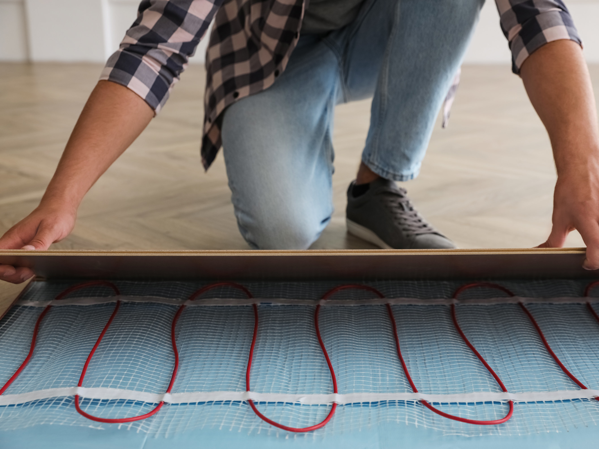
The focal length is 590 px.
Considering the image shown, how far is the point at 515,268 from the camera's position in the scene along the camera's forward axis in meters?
0.75

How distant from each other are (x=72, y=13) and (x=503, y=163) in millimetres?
3744

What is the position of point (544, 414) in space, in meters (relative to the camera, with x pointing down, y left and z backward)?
(0.18, -0.24, -0.57)

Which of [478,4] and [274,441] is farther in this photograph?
[478,4]

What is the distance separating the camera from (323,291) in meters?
0.82

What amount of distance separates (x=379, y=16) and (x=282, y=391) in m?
0.72

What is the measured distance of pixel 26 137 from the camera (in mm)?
1996

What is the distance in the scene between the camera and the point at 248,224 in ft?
3.29

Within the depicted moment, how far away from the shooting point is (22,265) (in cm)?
69

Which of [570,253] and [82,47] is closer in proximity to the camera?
[570,253]

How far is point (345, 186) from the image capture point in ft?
4.90

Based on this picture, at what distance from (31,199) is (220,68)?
1.93ft

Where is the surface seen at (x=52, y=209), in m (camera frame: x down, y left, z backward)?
(-0.02, 0.28, -0.68)

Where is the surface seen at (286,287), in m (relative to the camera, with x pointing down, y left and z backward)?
(0.09, 0.02, -0.83)

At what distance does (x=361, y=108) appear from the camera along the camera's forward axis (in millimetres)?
2657

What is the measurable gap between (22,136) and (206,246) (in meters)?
1.25

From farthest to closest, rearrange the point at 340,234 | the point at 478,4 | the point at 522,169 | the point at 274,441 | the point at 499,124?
the point at 499,124
the point at 522,169
the point at 340,234
the point at 478,4
the point at 274,441

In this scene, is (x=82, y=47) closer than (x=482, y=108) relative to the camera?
No

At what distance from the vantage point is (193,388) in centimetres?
61

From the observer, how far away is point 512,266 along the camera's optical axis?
2.42ft

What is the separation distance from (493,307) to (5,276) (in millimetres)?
604

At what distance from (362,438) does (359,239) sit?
63 centimetres

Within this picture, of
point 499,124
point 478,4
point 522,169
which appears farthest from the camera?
point 499,124
